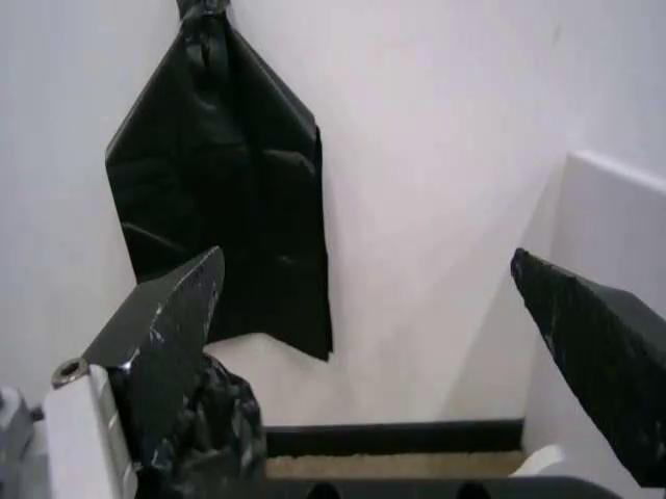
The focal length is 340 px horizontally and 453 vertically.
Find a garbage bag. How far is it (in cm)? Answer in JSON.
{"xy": [213, 156], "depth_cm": 46.8}
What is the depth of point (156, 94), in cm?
43.7
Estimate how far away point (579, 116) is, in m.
0.45
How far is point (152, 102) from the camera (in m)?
0.44
